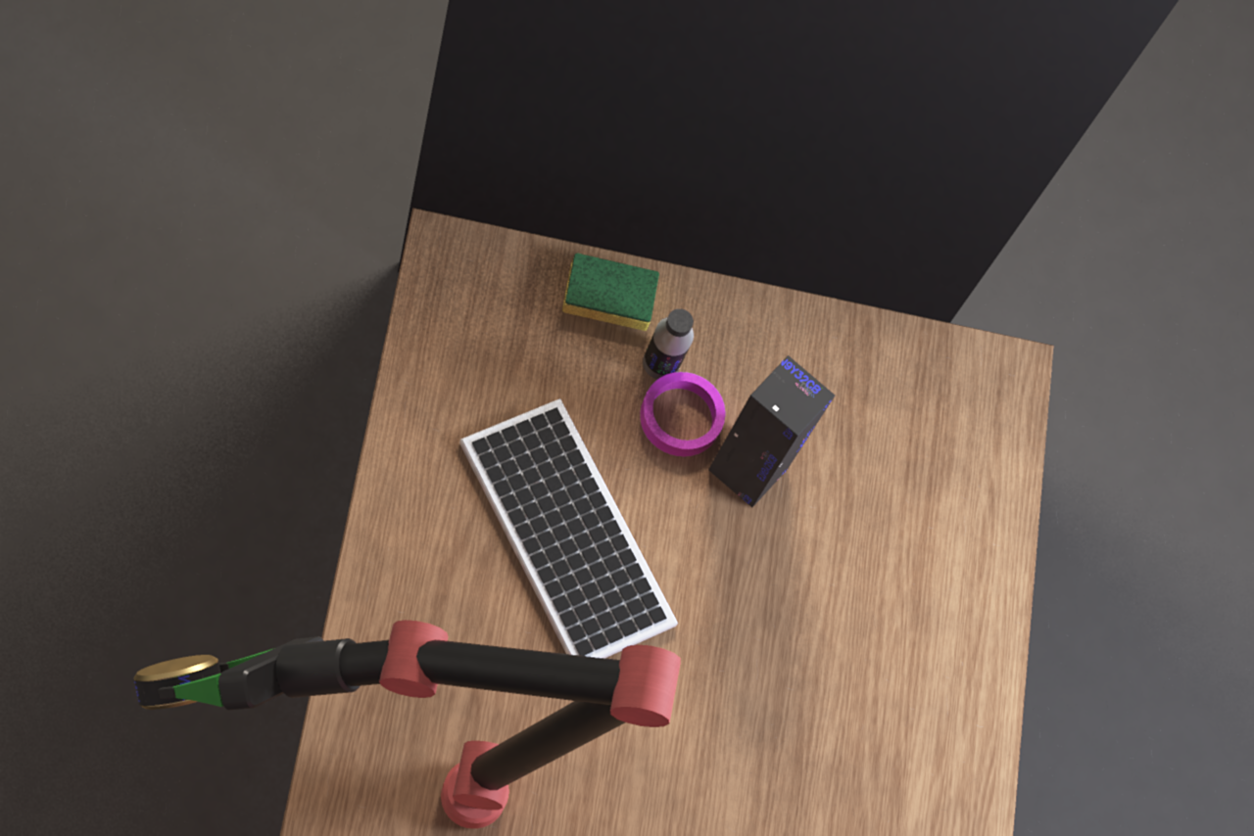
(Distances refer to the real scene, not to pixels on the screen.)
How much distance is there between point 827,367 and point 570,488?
1.196 feet

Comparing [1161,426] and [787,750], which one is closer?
[787,750]

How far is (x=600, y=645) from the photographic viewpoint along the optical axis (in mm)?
2654

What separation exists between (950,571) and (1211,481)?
114.2 centimetres

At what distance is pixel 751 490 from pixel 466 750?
1.578 ft

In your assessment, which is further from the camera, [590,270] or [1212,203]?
[1212,203]

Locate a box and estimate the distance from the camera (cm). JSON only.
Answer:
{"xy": [770, 431], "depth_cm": 259.8}

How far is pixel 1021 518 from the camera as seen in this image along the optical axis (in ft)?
9.262

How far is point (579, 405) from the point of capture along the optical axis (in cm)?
278.0

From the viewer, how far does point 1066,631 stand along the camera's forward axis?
11.922 ft

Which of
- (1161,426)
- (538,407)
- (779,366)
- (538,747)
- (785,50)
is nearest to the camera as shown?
(538,747)

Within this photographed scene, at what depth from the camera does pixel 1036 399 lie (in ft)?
9.474

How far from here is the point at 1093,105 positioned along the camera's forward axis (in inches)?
116.55

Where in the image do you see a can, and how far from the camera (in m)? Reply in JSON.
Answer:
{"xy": [171, 677], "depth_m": 2.329}

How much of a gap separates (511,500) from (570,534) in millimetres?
78

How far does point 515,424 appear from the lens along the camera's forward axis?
274.1 centimetres

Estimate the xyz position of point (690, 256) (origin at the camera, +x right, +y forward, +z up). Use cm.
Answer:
(9.3, 348.4, 23.8)

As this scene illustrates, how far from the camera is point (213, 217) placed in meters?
3.654

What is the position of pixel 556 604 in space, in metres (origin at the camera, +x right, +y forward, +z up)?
(-0.079, 2.664, -0.210)
